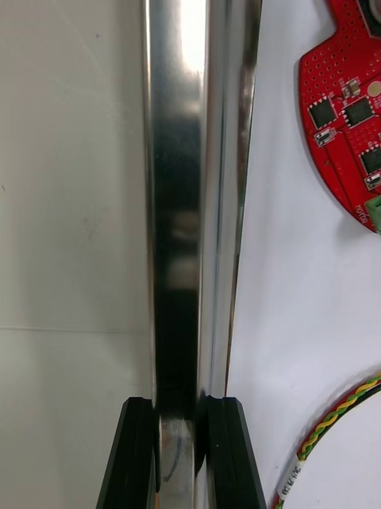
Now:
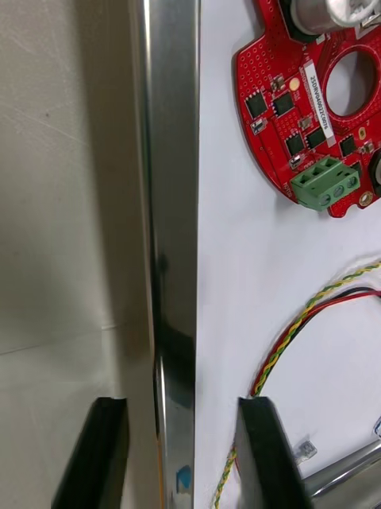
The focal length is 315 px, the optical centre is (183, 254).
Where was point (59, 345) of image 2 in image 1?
out of view
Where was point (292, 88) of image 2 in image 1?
moved
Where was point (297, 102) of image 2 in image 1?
moved
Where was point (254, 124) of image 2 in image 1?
moved
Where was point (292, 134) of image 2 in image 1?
moved
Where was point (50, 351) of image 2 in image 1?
out of view
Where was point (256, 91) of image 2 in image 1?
moved
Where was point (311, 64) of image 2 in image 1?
out of view
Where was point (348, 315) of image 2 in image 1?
out of view
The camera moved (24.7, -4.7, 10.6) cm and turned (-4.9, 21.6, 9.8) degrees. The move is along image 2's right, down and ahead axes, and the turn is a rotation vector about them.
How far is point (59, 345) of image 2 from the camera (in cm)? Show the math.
In image 1: out of view, so can't triangulate
Depth by eye ≈ 10.2 cm
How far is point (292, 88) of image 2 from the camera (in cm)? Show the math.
In image 1: it moved, so can't triangulate
Depth by eye ≈ 9.9 cm
